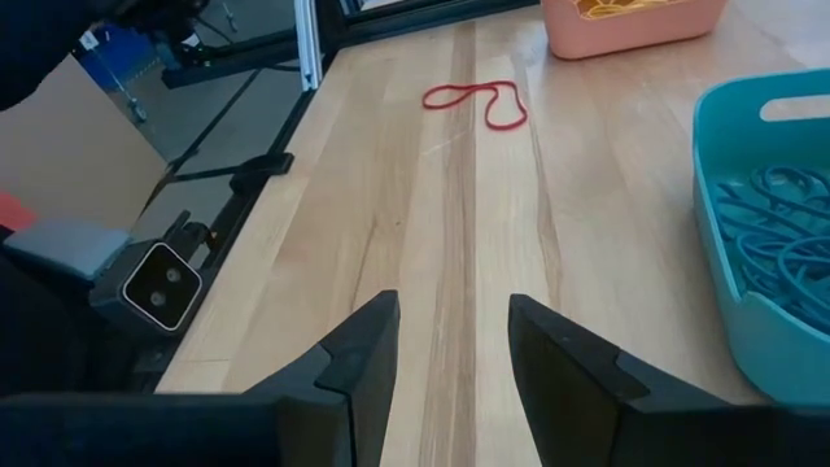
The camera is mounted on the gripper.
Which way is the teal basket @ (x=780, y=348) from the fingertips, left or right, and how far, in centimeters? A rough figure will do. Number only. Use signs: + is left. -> -11
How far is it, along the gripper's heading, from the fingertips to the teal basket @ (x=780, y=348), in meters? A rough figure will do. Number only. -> 0.02
